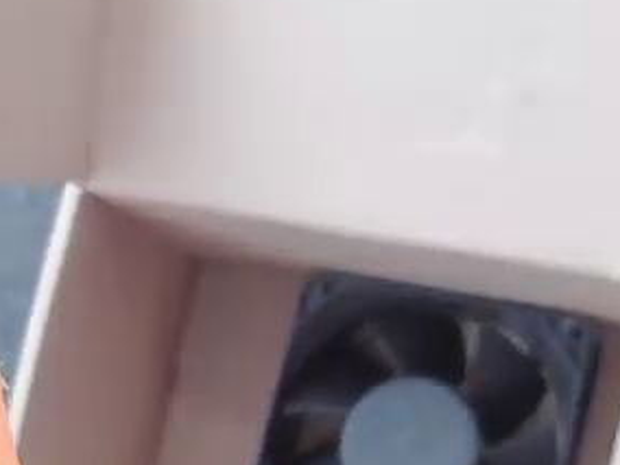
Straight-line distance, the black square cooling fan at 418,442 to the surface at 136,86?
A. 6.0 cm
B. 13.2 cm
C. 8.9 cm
B
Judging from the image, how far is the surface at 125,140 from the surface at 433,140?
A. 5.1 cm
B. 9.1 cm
B
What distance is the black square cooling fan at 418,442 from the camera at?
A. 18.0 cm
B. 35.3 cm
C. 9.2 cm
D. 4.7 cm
B
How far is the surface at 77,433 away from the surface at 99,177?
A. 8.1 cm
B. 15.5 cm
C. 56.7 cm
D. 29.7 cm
A
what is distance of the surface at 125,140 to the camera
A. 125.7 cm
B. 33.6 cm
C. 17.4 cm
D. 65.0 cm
B
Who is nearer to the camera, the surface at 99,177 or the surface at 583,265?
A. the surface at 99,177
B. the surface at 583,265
B
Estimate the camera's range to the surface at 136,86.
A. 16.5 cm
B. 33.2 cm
B
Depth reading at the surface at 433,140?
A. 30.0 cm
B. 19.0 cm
A
